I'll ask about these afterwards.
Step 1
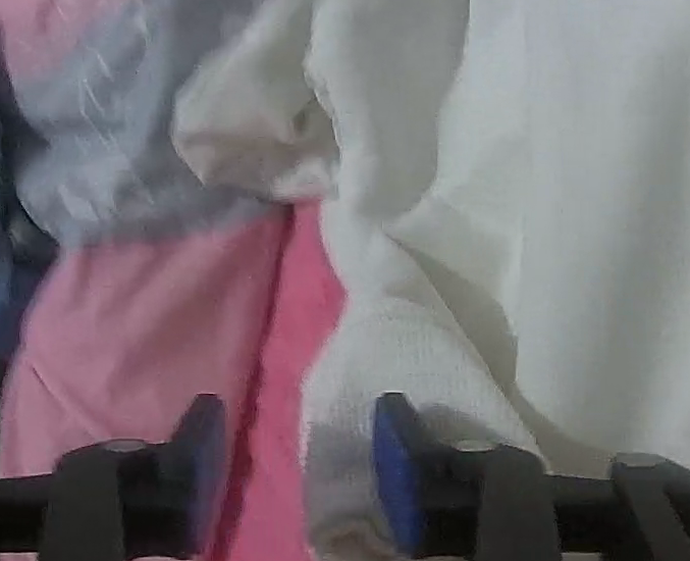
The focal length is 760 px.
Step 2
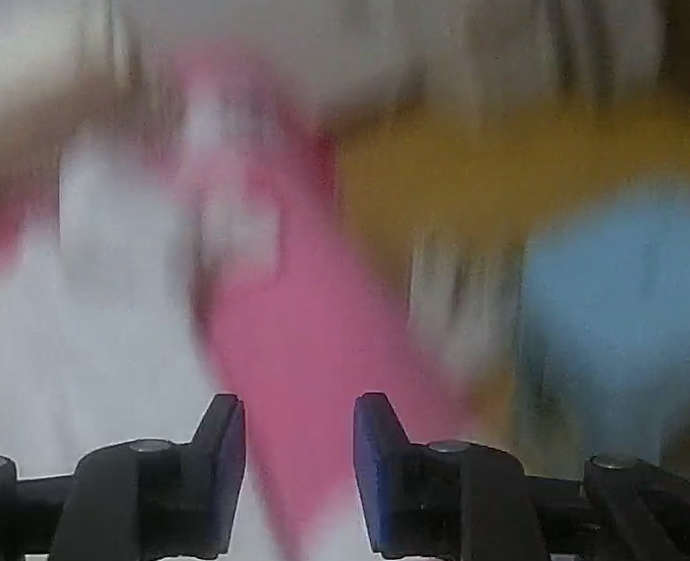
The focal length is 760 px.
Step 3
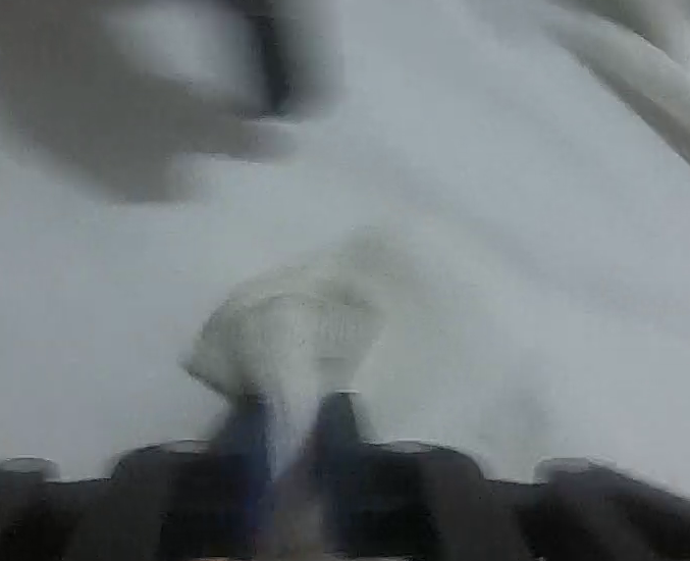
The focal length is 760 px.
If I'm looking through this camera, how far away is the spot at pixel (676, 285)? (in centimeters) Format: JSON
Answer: {"value_cm": 23.1}
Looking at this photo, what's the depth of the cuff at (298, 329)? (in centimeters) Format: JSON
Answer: {"value_cm": 15.5}
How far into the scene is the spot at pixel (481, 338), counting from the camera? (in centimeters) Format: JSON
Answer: {"value_cm": 19.1}
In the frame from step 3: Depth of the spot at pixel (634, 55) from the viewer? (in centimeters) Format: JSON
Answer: {"value_cm": 24.8}
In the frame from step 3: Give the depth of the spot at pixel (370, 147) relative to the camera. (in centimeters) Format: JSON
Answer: {"value_cm": 20.0}
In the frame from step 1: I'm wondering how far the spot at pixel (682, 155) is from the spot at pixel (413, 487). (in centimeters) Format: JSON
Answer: {"value_cm": 11.9}
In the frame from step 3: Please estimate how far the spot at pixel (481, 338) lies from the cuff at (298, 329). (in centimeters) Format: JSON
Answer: {"value_cm": 5.7}
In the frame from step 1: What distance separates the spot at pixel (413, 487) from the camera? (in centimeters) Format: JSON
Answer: {"value_cm": 9.6}
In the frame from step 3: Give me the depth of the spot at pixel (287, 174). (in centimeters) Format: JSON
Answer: {"value_cm": 18.7}
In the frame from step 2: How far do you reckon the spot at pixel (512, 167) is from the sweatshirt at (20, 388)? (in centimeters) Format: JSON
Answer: {"value_cm": 117.9}
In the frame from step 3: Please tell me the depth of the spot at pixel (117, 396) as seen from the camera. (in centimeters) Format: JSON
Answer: {"value_cm": 15.0}
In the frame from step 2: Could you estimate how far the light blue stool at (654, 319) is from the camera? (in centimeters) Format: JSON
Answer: {"value_cm": 68.4}
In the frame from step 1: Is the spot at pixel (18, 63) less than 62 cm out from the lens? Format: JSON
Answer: {"value": true}
